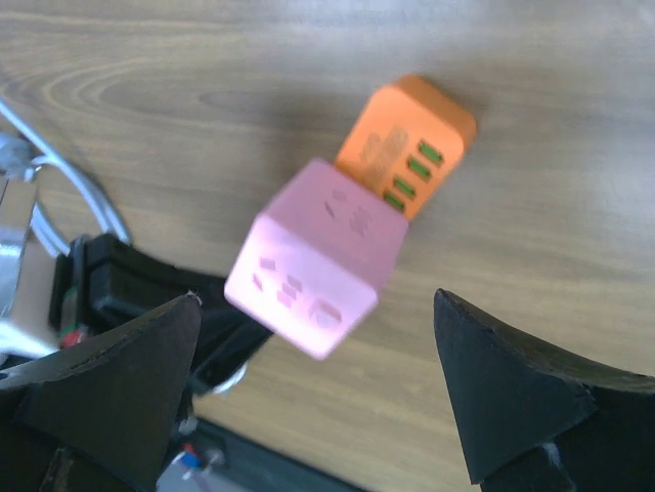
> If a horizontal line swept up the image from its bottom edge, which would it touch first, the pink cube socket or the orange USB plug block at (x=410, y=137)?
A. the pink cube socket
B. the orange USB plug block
A.
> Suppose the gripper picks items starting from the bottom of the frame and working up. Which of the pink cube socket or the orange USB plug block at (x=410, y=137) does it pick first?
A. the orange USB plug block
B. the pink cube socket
B.
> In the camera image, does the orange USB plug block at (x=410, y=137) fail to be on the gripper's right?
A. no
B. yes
A.
